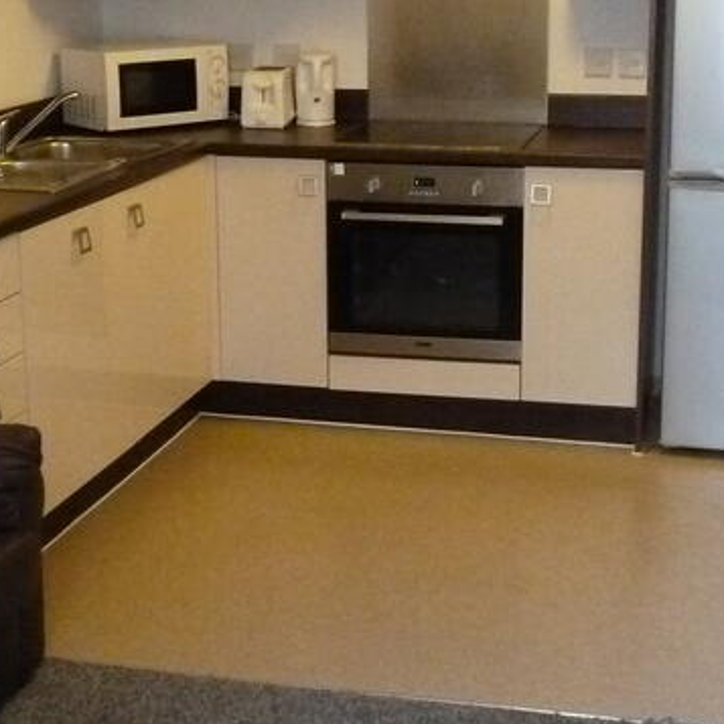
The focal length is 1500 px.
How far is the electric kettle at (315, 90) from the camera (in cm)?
500.2
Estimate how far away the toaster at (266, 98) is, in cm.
497.9
